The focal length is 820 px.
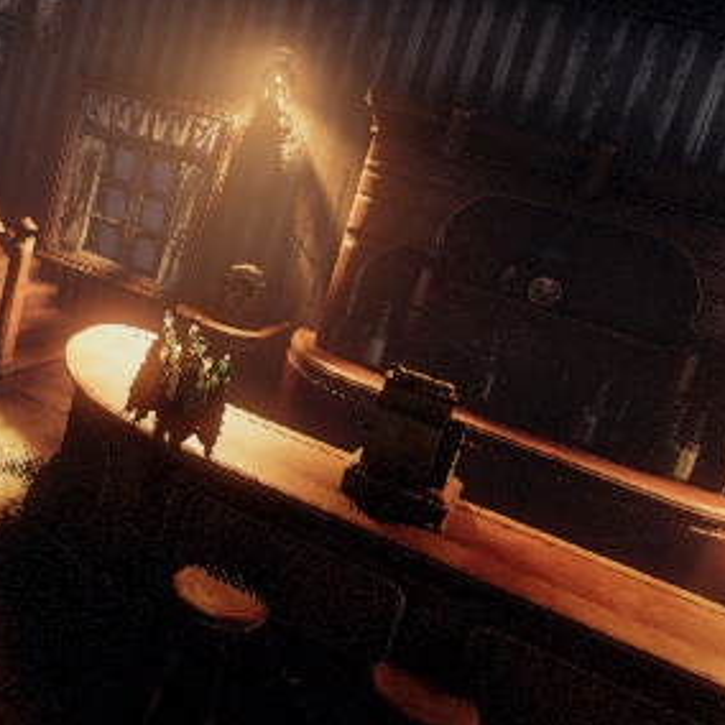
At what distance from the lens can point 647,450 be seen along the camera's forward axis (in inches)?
227

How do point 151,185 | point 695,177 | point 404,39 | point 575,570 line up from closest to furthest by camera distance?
point 575,570
point 695,177
point 404,39
point 151,185

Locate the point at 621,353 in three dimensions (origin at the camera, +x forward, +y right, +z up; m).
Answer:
(5.98, 1.74, 0.09)

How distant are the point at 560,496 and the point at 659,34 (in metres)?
3.10

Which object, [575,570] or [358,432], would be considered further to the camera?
[358,432]

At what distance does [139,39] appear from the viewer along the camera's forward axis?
6501 mm

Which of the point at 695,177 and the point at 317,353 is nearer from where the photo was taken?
the point at 695,177

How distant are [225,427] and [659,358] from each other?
3.25 meters

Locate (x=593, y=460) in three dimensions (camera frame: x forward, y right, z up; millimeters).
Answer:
(5535, 1423, -598)

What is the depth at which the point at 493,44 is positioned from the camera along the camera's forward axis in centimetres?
585

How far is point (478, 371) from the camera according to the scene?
5.85 metres

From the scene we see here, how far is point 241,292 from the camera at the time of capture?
601 cm

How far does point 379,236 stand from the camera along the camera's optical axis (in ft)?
19.3

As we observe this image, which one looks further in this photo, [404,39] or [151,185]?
[151,185]

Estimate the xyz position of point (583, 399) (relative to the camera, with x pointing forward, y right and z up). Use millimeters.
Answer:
(6101, 1511, -233)

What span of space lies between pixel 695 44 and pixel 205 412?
404 centimetres

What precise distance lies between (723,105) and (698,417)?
202 centimetres

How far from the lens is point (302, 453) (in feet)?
13.5

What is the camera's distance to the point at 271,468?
12.5ft

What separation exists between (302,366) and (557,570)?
269cm

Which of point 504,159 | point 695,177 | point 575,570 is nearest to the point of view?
point 575,570

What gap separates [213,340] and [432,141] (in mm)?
2113

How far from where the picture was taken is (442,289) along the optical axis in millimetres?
6203
